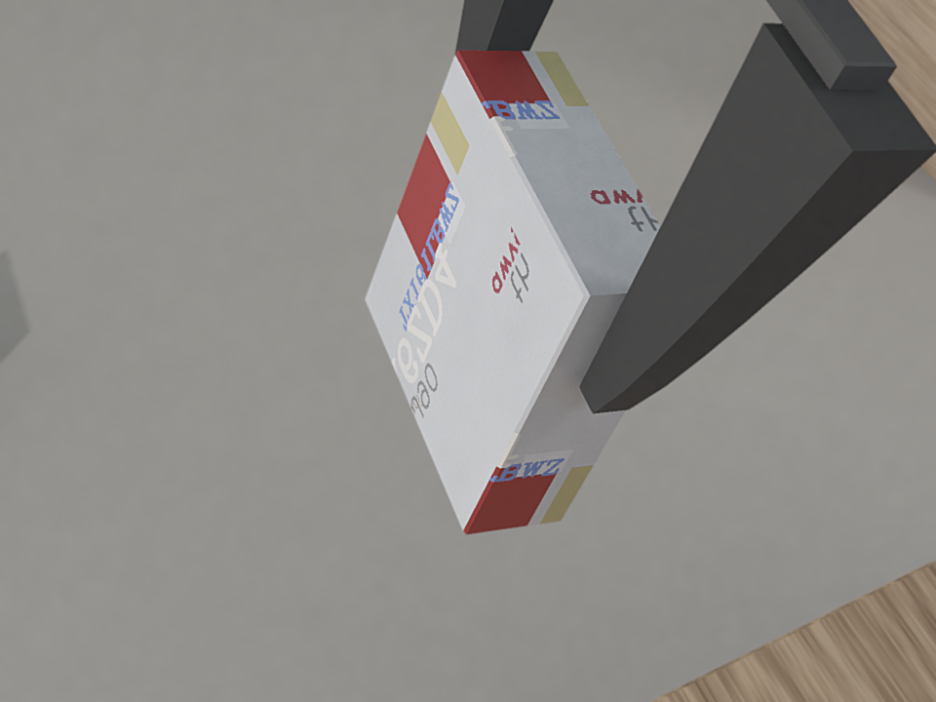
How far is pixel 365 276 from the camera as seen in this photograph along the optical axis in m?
1.53

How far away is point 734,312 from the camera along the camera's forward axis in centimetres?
28.7

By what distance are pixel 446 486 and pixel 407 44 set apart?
1424mm

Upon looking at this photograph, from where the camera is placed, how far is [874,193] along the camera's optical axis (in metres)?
0.26

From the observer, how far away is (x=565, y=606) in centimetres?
124.9

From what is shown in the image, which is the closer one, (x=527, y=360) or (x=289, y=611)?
(x=527, y=360)

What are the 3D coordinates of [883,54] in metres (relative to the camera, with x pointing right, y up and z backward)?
(0.069, 0.049, -0.251)

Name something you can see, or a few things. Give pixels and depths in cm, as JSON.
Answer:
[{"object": "box", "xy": [509, 285], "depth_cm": 33.4}]

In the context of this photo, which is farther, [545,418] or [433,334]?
[433,334]

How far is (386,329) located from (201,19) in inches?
60.77

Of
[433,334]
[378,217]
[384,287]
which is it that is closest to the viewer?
[433,334]

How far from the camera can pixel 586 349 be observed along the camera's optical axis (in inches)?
12.64

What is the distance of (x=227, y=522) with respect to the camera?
1.38 meters

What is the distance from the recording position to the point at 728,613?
1.21 meters

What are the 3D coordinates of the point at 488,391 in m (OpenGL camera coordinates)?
(0.005, -0.009, -0.347)

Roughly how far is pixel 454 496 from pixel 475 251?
0.201ft

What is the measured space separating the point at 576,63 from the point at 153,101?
500 millimetres

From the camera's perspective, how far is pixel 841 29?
0.25 metres
